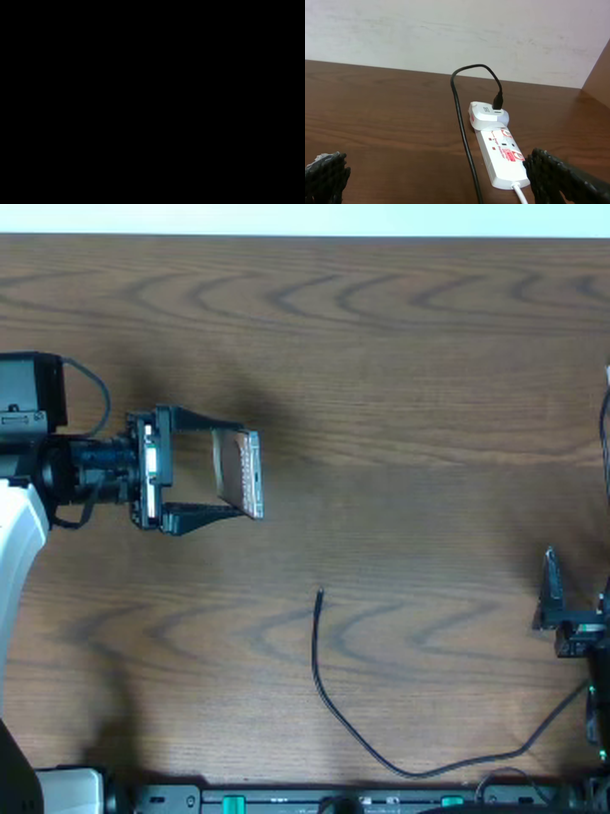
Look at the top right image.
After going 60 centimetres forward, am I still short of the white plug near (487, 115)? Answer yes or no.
No.
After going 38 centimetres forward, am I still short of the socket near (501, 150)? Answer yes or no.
No.
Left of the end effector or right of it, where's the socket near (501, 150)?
right
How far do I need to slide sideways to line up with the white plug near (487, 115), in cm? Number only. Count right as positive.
+10.3
